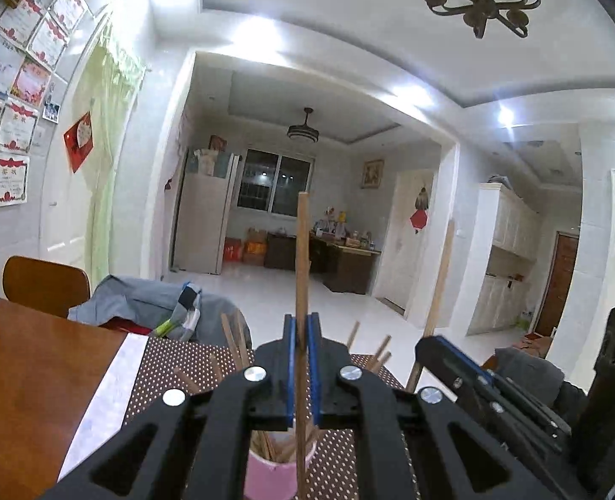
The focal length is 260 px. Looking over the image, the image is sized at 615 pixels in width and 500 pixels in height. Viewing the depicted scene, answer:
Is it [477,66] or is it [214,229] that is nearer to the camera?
[477,66]

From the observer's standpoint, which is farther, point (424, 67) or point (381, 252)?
point (381, 252)

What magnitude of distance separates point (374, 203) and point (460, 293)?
1930mm

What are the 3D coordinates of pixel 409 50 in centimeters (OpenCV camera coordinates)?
(83.9, -161.4, 153.1)

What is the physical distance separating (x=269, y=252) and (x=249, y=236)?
19.67 inches

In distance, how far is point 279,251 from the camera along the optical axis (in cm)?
433.0

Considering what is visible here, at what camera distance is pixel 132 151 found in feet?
5.416

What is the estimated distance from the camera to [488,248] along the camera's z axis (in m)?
2.545

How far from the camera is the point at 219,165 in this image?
320.2 centimetres

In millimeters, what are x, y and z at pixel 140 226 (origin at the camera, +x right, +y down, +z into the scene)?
(-1346, -202, 1796)

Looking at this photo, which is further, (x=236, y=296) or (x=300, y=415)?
(x=236, y=296)

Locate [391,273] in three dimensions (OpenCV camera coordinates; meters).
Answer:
(1.221, 0.344, 3.658)

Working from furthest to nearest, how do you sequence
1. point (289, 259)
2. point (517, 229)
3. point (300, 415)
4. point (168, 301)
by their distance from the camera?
point (289, 259) > point (517, 229) > point (168, 301) > point (300, 415)

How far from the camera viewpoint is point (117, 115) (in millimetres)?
1360

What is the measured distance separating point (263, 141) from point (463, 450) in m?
4.665

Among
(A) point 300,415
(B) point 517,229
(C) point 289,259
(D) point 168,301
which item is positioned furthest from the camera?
(C) point 289,259

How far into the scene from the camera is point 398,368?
1.831 metres

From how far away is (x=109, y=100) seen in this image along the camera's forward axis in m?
1.149

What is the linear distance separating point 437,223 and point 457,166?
0.723 m

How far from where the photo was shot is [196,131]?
339.2 centimetres

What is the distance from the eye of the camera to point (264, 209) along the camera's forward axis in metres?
4.479

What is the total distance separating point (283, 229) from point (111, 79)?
3.759 m

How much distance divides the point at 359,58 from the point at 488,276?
9.135ft
